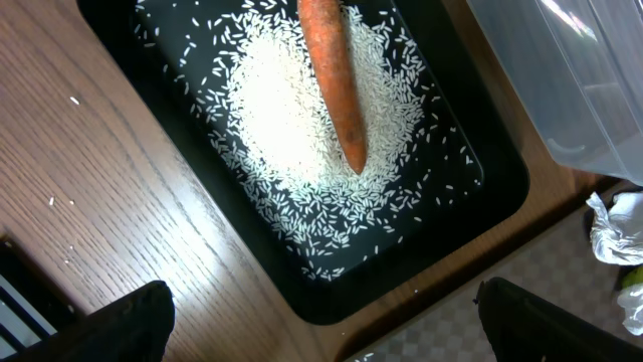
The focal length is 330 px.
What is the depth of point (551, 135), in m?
0.24
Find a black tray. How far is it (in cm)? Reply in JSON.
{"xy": [325, 302], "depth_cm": 25.0}
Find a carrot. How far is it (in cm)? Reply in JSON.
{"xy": [349, 121], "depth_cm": 22.6}
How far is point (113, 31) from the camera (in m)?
0.21
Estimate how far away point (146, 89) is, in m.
0.21
